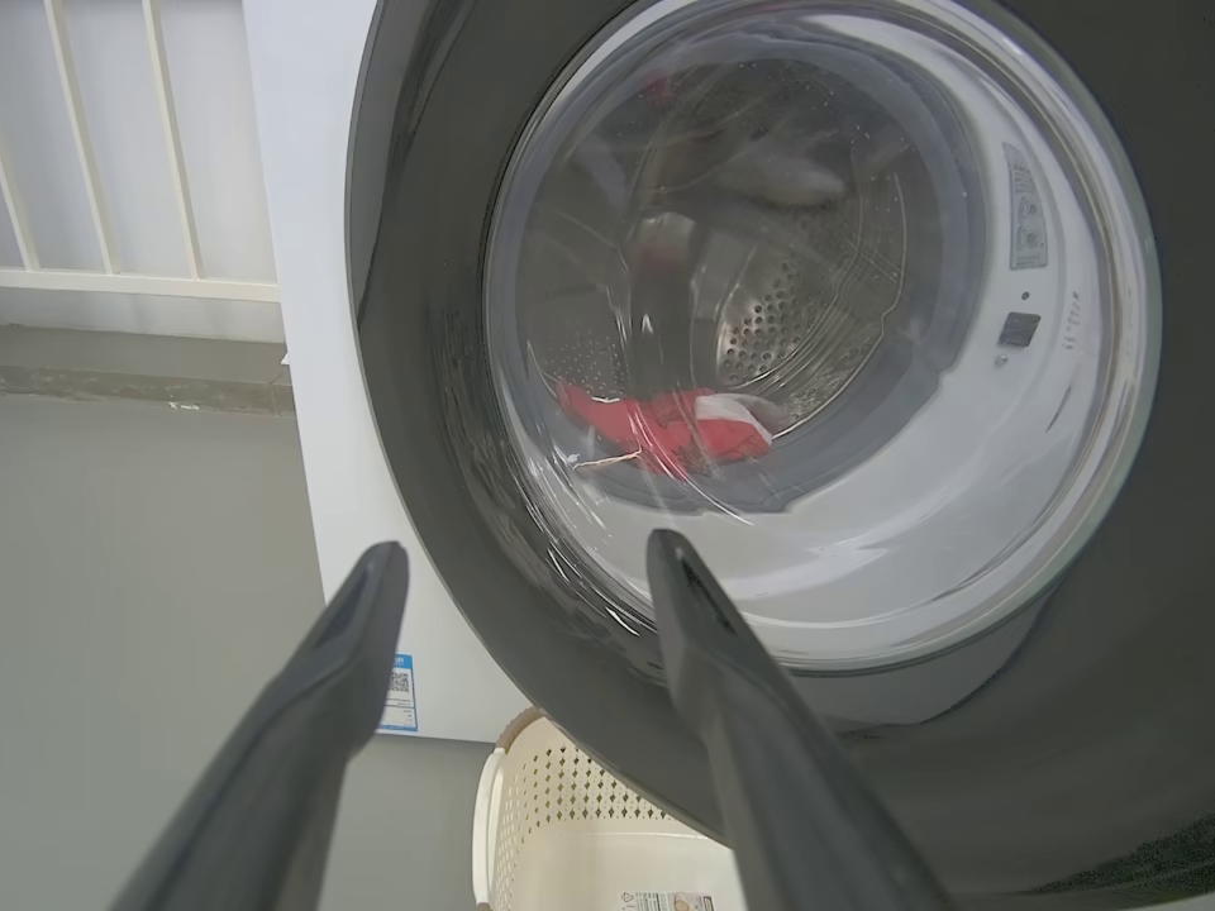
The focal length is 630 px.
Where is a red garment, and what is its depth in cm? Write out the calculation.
Pixel: (643, 428)
Edge pixels: (595, 429), (769, 436)
Apparent size = √((769 − 595)² + (436 − 429)²) = 174 px
True size ≈ 13.4 cm
Depth = focal length × true size / apparent size = 630 × 13.4 / 174 = 48.5 cm
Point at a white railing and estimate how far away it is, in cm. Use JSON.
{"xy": [137, 286], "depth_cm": 102.1}
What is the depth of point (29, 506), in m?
0.817
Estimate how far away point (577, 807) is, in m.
0.503
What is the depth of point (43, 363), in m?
1.046
